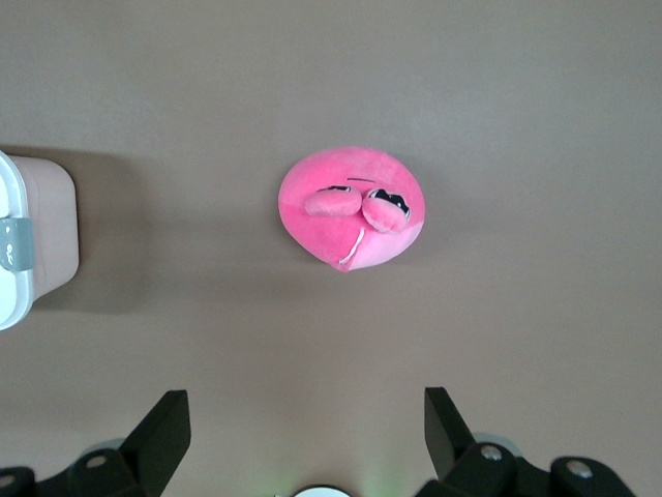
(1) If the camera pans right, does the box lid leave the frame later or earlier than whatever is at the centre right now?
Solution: earlier
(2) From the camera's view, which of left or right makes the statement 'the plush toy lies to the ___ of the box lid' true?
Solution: right
